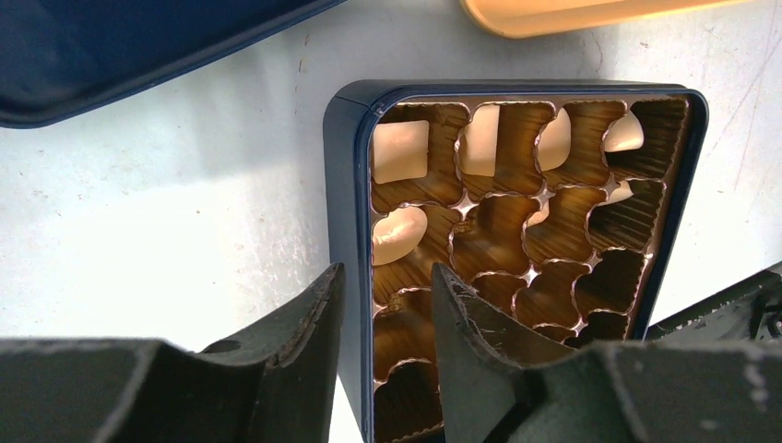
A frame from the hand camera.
Question: If you pan a magnifier upward starting at the photo's bottom edge, which of the dark blue lid seen at x=88, y=50 or the brown gridded insert seen at x=561, y=269 does it pass over first?
A) the brown gridded insert
B) the dark blue lid
Answer: A)

Question: Which direction, left or right in the image, do you nudge the brown gridded insert seen at x=561, y=269 to move it nearer the dark blue lid seen at x=88, y=50?
A) right
B) left
Answer: B)

Question: If someone named the wrong side of the brown gridded insert seen at x=561, y=269 for the dark blue lid seen at x=88, y=50 from the camera's view, which side would a correction say: right or left?
A) right
B) left
Answer: B)

Question: With scissors working down from the picture's top, which of the brown gridded insert seen at x=561, y=269 or the dark blue lid seen at x=88, y=50 do they reach first?
A) the brown gridded insert
B) the dark blue lid
Answer: B)

